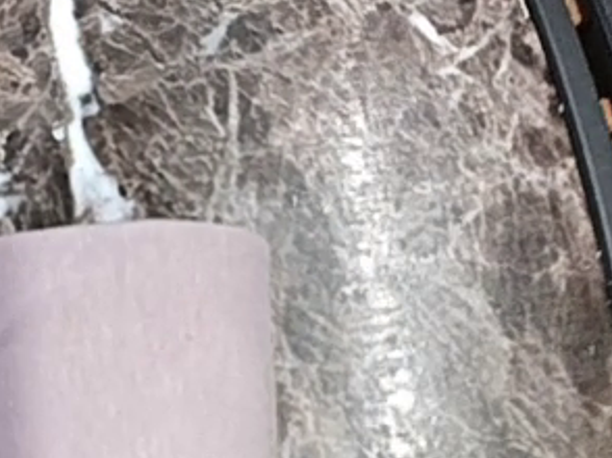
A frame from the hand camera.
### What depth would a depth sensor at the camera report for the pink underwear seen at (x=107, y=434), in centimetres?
Roughly 7.8 cm.

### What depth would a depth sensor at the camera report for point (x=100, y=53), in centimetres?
Roughly 12.9 cm.

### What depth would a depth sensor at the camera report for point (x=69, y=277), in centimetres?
Roughly 8.2 cm.

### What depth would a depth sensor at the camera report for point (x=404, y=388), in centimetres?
Roughly 11.9 cm.

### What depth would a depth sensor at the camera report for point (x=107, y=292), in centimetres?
Roughly 8.2 cm.

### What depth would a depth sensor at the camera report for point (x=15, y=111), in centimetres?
Roughly 12.2 cm.

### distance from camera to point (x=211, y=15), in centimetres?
About 13.5 cm.

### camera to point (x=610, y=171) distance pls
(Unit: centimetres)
14.1 cm.

